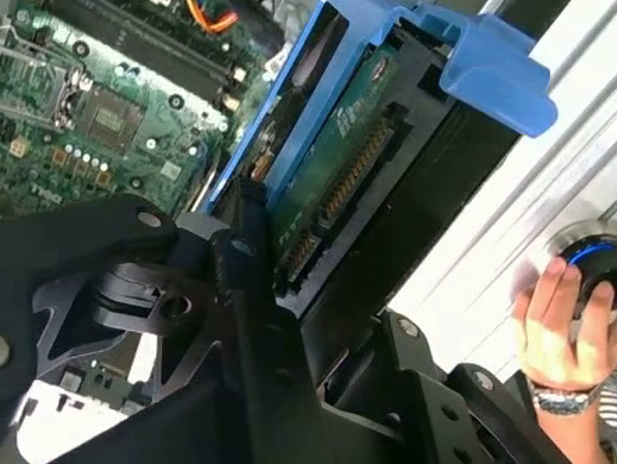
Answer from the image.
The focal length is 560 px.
**Question:** the depth at the point at (23, 55)?
a. 6.7 in b. 14.4 in c. 31.0 in d. 3.1 in
**Answer:** b.

**Question:** the depth at the point at (592, 271)?
a. 18.2 in b. 36.8 in c. 74.3 in
**Answer:** a.

**Question:** the depth at the point at (208, 276)?
a. 12.1 in b. 7.4 in c. 4.5 in d. 19.9 in
**Answer:** c.

**Question:** the depth at the point at (356, 158)?
a. 2.6 in b. 4.5 in
**Answer:** b.

